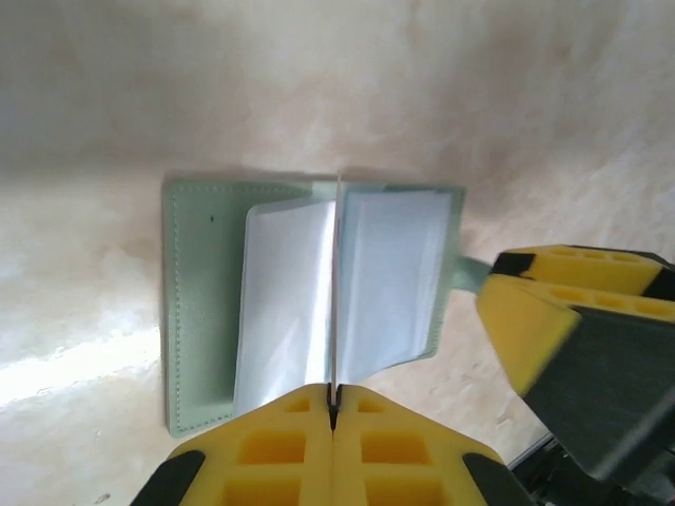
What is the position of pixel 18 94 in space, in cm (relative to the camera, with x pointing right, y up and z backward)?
(-8.4, 4.4, -11.1)

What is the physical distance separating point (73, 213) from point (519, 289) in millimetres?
147

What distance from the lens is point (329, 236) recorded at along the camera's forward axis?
0.18 meters

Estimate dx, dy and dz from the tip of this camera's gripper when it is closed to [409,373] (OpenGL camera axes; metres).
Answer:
(0.048, -0.038, -0.163)

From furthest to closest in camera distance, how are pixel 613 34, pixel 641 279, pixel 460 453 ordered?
1. pixel 613 34
2. pixel 641 279
3. pixel 460 453

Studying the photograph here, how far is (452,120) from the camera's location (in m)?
0.21

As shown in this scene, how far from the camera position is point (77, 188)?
0.12m

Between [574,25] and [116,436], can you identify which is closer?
[116,436]

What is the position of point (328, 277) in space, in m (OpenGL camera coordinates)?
(-0.001, -0.010, -0.187)

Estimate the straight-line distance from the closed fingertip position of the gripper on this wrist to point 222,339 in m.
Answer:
0.09

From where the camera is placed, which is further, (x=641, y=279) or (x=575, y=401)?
(x=641, y=279)

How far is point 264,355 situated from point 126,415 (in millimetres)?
56

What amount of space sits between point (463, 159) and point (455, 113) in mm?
27

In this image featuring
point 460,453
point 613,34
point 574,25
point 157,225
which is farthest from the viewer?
point 613,34

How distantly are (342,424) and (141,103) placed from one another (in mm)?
113

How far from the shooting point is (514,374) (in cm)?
14.0

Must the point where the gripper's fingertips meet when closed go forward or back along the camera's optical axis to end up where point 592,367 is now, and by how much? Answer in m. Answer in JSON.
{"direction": "forward", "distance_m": 0.031}

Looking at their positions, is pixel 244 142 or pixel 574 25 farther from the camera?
pixel 574 25

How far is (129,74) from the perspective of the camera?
12.5 cm

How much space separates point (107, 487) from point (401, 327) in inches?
5.90

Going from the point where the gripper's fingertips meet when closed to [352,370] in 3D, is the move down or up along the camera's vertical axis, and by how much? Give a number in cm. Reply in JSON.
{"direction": "down", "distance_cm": 2.4}

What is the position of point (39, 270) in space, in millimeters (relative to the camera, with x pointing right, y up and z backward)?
(-89, -4, -126)

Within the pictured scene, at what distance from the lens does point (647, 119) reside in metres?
0.36

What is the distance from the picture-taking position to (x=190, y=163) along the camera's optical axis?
143 mm

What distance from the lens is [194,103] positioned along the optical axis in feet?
0.45

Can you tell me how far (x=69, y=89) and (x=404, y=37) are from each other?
13.3 cm

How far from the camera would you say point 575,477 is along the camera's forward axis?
42.3 centimetres
